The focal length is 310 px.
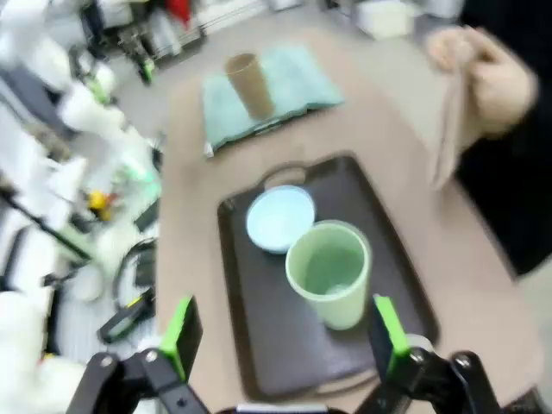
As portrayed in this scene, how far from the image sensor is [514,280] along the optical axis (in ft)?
1.247

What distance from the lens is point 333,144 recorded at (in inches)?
25.31

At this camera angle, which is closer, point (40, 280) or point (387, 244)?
point (387, 244)

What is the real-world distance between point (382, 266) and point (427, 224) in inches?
4.27

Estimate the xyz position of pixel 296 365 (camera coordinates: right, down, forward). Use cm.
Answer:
(2.3, 21.6, 41.3)

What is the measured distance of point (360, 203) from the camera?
1.768 ft

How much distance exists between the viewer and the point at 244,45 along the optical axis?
10.299ft

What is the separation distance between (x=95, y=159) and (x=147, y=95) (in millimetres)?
986

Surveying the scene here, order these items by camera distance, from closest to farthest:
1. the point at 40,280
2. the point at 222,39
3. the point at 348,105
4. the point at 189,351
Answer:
1. the point at 189,351
2. the point at 348,105
3. the point at 40,280
4. the point at 222,39

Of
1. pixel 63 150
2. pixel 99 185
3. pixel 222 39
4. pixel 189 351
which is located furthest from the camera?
pixel 222 39

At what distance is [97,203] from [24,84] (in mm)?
4442

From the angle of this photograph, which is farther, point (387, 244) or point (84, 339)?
point (84, 339)

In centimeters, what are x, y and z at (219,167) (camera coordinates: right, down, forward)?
(-14.1, -11.0, 71.3)

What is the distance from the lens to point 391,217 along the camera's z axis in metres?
0.475

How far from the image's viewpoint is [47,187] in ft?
3.158

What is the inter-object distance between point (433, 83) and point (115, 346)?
7.812 feet

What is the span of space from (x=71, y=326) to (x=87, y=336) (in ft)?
0.316

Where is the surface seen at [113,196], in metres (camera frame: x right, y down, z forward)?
(-0.570, -0.064, 0.966)

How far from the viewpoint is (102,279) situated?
796 millimetres

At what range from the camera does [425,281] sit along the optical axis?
1.413 feet

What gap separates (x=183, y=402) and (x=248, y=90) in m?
0.682

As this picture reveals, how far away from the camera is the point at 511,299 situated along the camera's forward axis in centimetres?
36.7
